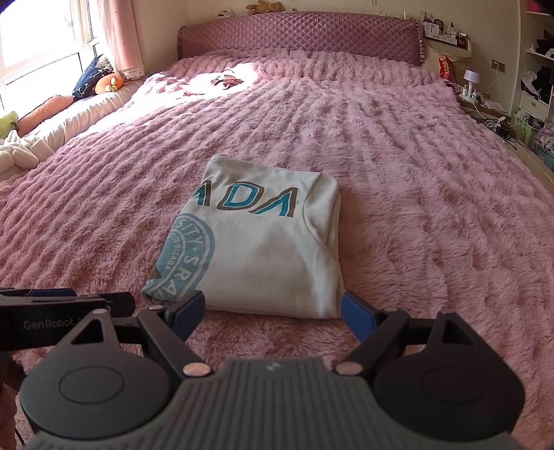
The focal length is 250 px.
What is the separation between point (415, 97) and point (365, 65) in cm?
55.7

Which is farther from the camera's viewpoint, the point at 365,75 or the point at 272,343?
the point at 365,75

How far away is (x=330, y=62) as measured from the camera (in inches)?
54.94

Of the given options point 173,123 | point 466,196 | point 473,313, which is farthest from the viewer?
point 173,123

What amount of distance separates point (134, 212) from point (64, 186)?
0.378 metres

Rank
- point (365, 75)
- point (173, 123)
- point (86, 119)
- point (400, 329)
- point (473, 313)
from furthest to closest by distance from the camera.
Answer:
1. point (365, 75)
2. point (86, 119)
3. point (173, 123)
4. point (473, 313)
5. point (400, 329)

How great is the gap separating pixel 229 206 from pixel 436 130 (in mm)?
716

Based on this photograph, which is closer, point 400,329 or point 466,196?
point 400,329

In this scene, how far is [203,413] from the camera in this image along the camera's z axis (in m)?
0.044

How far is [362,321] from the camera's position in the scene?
0.098m

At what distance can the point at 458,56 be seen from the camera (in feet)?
4.030

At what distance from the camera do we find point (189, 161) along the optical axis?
552 mm

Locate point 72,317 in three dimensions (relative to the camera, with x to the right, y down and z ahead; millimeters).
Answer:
(-104, 44, 100)

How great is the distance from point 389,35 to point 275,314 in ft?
6.752

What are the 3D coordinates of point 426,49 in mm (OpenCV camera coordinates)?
(1155, -1378, 1320)

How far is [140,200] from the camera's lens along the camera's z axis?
0.460 metres

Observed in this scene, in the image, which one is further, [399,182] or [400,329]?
[399,182]

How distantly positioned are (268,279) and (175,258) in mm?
117

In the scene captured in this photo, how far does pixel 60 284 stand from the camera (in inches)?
12.13

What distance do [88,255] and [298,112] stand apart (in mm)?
740

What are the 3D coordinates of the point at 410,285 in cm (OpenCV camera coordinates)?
(16.6, 6.2, 27.6)

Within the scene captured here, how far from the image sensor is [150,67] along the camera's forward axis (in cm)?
146.6

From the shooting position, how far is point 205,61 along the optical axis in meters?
1.495
